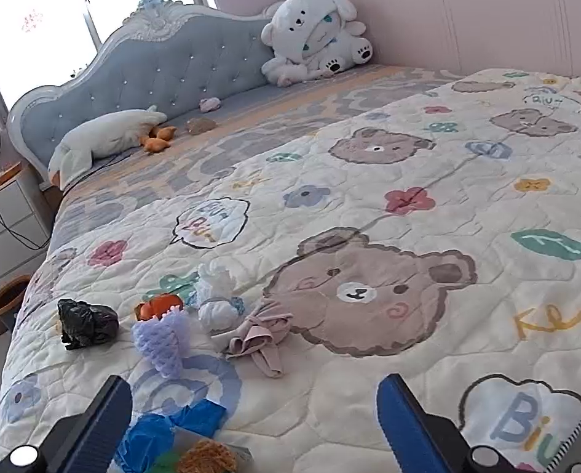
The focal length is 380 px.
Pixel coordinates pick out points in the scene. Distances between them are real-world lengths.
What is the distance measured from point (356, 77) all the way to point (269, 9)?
852mm

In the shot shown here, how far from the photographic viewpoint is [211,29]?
1985mm

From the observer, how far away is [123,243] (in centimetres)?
65.6

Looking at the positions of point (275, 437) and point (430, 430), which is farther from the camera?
point (275, 437)

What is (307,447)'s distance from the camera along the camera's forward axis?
0.255 m

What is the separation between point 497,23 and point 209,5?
5.621ft

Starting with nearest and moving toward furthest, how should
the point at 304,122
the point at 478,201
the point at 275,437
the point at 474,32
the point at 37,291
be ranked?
the point at 275,437
the point at 478,201
the point at 37,291
the point at 304,122
the point at 474,32

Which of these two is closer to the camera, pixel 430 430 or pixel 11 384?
pixel 430 430

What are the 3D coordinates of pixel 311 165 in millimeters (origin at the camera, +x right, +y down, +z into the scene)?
(44, -148, 779)

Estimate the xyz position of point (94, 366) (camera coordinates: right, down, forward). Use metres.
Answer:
(-0.225, 0.147, 0.377)

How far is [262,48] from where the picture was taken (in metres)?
2.131

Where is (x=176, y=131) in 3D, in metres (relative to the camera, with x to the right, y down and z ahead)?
(-0.536, -0.516, 1.722)

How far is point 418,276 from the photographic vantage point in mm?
396

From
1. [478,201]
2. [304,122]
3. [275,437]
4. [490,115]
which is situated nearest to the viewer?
[275,437]

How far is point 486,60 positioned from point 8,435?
1953 mm

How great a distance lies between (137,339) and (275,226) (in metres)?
0.298

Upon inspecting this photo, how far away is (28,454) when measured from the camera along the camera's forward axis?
6.1cm

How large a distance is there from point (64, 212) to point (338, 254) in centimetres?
102.0

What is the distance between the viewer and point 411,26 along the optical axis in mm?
1703

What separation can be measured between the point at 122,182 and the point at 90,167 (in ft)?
1.899

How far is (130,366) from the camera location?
36.8 cm

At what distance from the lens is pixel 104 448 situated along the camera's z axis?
3.32 inches
